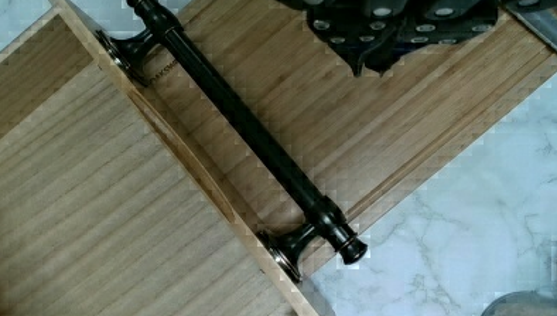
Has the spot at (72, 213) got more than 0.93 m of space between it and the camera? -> no
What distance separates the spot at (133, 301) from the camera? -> about 0.427 m
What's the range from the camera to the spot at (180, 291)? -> about 0.423 m
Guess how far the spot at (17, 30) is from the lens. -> about 0.480 m
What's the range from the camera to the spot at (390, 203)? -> about 0.421 m
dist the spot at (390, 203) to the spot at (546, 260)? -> about 0.152 m
